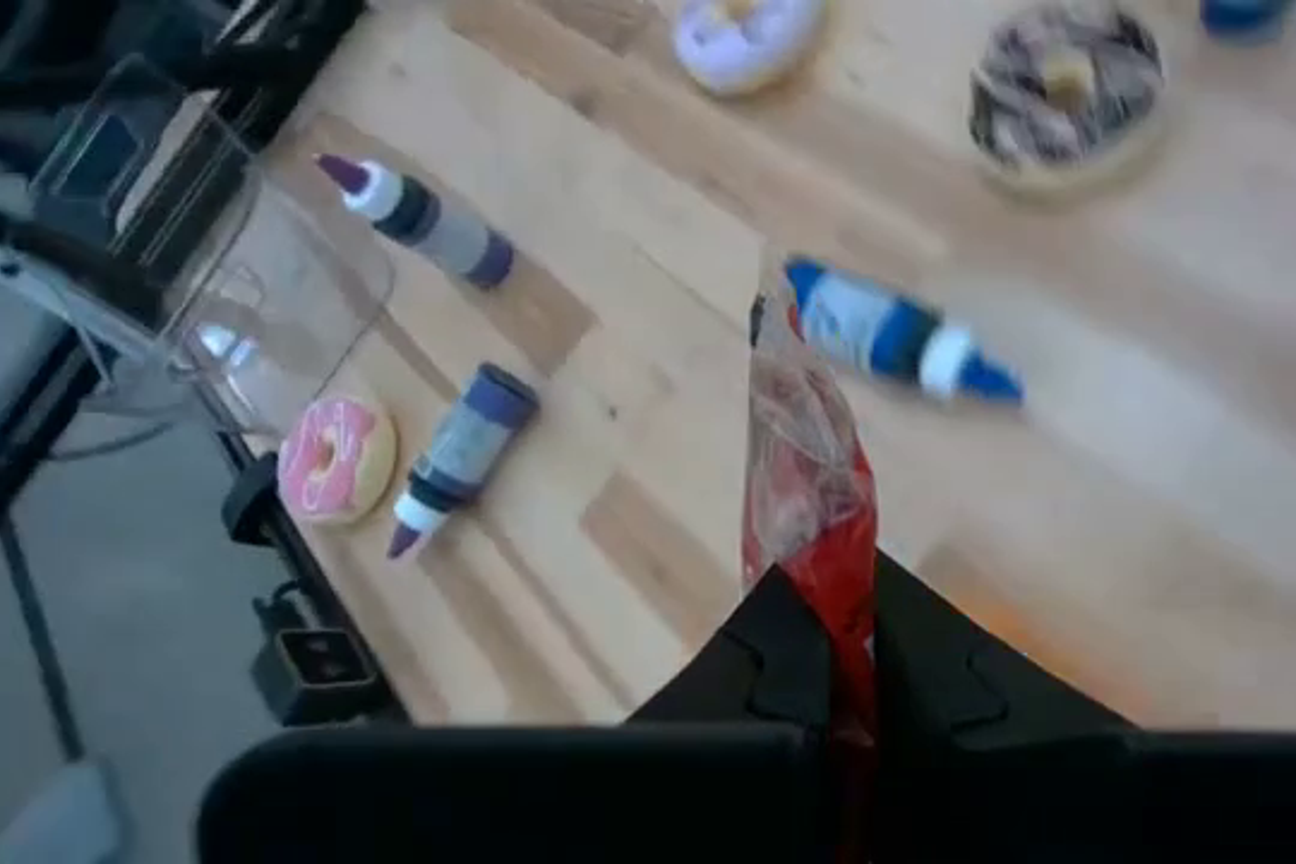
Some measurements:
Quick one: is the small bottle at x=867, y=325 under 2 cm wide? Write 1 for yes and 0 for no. 0
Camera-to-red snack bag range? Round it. About 9 cm from the camera.
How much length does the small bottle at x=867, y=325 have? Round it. Around 10 cm, longest side.
